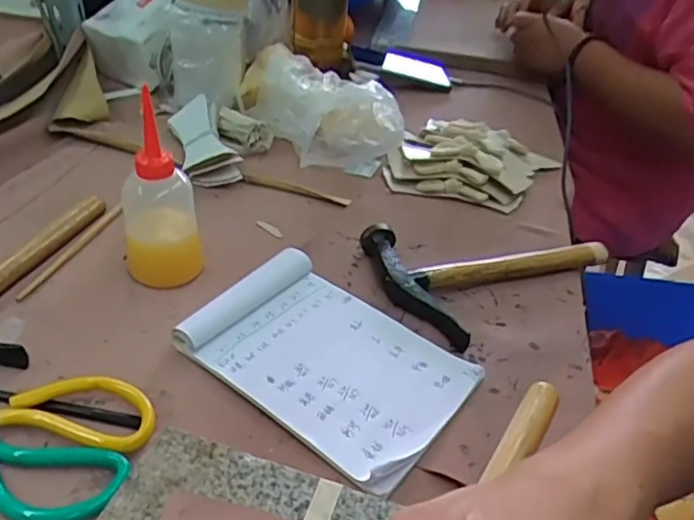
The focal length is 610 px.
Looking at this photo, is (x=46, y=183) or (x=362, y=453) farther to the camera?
(x=46, y=183)

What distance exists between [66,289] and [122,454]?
18.7cm

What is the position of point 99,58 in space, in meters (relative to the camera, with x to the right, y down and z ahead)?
(-0.328, -0.268, 0.812)

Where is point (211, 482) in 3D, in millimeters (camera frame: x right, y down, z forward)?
(-81, 134, 369)

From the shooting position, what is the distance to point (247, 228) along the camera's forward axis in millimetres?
624

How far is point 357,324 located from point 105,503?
230mm

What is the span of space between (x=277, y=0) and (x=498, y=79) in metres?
0.419

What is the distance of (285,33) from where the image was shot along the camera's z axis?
85.5cm

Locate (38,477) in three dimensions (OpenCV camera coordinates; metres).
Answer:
(-0.196, 0.138, 0.389)

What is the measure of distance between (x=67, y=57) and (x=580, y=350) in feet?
2.287

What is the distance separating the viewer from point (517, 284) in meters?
0.581

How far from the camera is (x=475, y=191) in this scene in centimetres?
69.3

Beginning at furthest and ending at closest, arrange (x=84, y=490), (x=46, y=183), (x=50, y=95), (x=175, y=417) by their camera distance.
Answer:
(x=50, y=95), (x=46, y=183), (x=175, y=417), (x=84, y=490)

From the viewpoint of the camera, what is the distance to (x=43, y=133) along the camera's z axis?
0.706 metres

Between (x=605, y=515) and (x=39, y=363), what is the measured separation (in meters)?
0.400

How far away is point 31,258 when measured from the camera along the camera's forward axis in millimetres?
529

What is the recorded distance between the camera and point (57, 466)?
39.2 cm

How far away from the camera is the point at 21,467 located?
0.391m

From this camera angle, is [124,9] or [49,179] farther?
[124,9]

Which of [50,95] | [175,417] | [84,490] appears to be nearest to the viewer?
[84,490]

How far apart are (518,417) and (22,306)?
0.402 m

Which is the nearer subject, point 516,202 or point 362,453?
point 362,453

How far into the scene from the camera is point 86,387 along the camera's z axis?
1.396 ft
